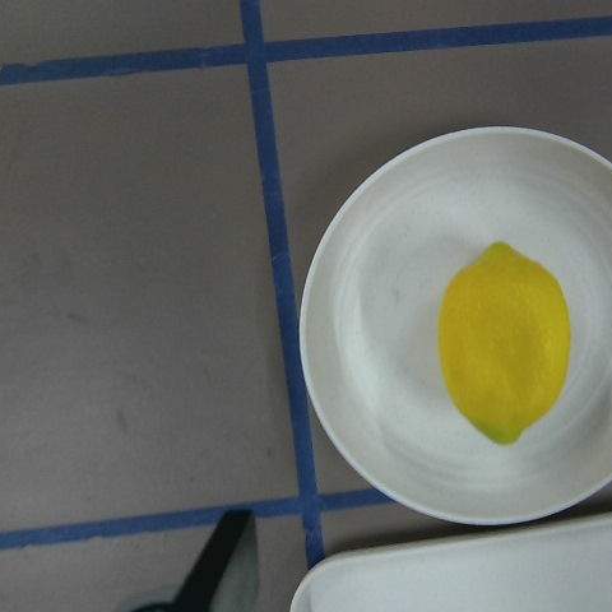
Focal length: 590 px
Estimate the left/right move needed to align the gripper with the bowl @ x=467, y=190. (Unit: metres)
Right 0.028 m
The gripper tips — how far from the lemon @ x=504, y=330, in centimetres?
11.9 cm
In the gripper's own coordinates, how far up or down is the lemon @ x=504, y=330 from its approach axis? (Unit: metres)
Up 0.035 m
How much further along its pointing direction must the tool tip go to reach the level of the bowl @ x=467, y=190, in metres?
0.162 m
